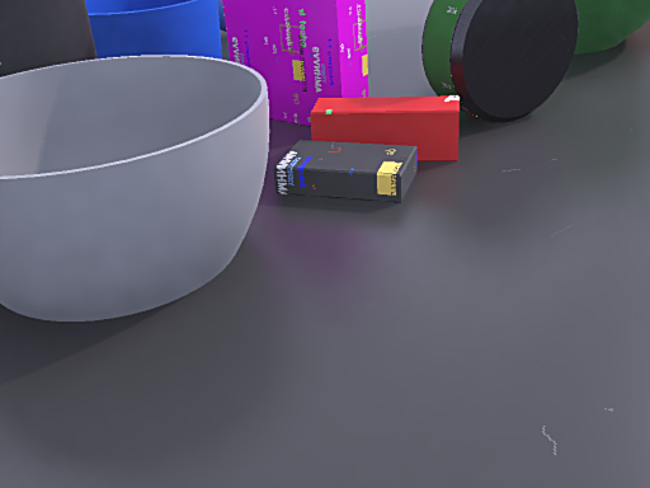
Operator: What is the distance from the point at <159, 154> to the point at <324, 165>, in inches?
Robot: 4.8 inches.
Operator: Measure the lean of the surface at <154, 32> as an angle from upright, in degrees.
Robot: 2 degrees.
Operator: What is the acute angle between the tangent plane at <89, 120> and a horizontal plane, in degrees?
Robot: 78 degrees.
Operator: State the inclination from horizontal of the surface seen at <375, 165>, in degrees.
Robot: 0 degrees.
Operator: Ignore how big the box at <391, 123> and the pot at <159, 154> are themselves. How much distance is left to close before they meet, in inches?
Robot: 2.0 inches.
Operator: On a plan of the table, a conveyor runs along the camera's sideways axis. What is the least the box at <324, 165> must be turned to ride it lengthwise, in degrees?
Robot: 18 degrees.
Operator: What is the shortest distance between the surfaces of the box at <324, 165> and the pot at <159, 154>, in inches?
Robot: 0.8 inches.
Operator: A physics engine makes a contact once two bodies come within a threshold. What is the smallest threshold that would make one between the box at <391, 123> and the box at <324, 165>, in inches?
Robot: 0.2 inches.
